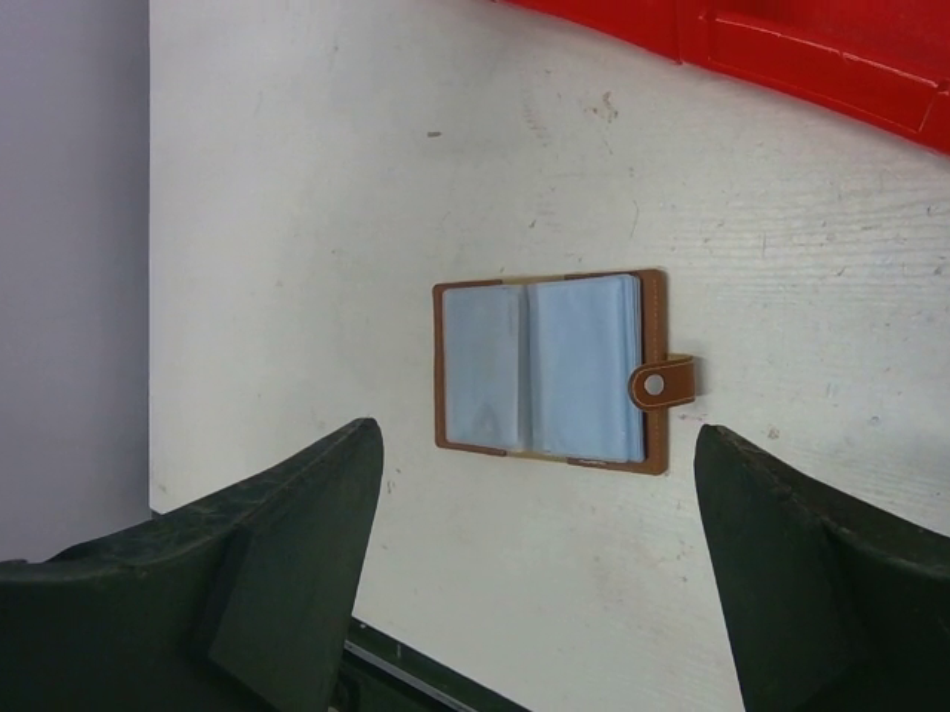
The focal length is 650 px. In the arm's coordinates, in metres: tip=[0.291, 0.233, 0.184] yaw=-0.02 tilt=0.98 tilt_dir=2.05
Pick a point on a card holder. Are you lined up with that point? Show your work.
Card holder: pixel (661, 384)
Spot straight below the gripper: (768, 379)
Offset right in the image ~ -0.040 m
Offset up in the image ~ -0.002 m
Image right, in the arm's axes = (cos(yaw), sin(yaw)) = (cos(-0.02), sin(-0.02)) = (1.000, -0.020)
Image up, in the arm's axes = (-sin(yaw), cos(yaw)) = (0.020, 1.000)
Move = offset right * image right + offset up * image up = -0.040 * (1.000, -0.020) + (-0.002) * (0.020, 1.000) = (-0.040, -0.001) m
Goal = tip + move = (0.291, 0.233) + (-0.040, -0.001) = (0.251, 0.232) m
Length of the move = sqrt((-0.040)**2 + (-0.001)**2) = 0.040 m
Lined up (within 0.02 m)? 0.040 >= 0.02, so no
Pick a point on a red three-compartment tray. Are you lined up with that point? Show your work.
Red three-compartment tray: pixel (892, 60)
Spot straight below the gripper: (768, 379)
Offset right in the image ~ 0.054 m
Offset up in the image ~ 0.119 m
Image right, in the arm's axes = (cos(yaw), sin(yaw)) = (cos(-0.02), sin(-0.02)) = (1.000, -0.020)
Image up, in the arm's axes = (-sin(yaw), cos(yaw)) = (0.020, 1.000)
Move = offset right * image right + offset up * image up = 0.054 * (1.000, -0.020) + 0.119 * (0.020, 1.000) = (0.056, 0.118) m
Goal = tip + move = (0.291, 0.233) + (0.056, 0.118) = (0.347, 0.351) m
Length of the move = sqrt(0.056**2 + 0.118**2) = 0.131 m
Lined up (within 0.02 m)? 0.131 >= 0.02, so no
